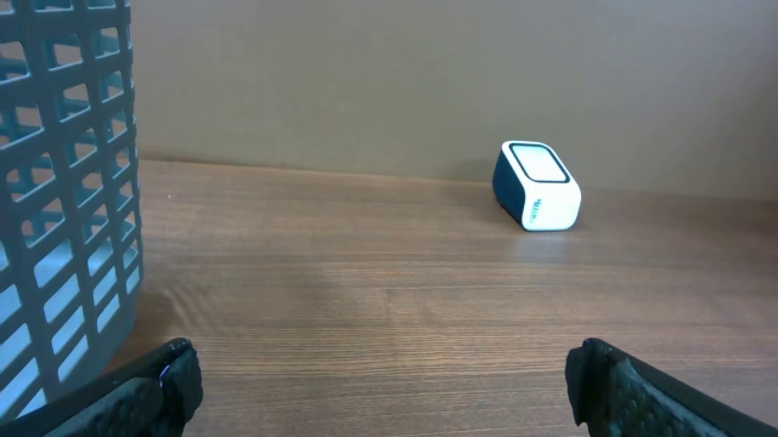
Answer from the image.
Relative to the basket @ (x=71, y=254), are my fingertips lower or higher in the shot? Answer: The fingertips are lower in the shot.
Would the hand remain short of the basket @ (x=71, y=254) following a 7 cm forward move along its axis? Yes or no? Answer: Yes
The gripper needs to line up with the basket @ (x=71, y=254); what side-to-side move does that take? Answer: The sideways correction needed to align the end effector with the basket @ (x=71, y=254) is 16.7 cm left.
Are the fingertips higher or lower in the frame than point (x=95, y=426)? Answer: In the frame, the fingertips appear higher than point (x=95, y=426).
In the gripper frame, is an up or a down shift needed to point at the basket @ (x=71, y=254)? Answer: In the gripper frame, pointing straight at the basket @ (x=71, y=254) requires the gripper to move down.
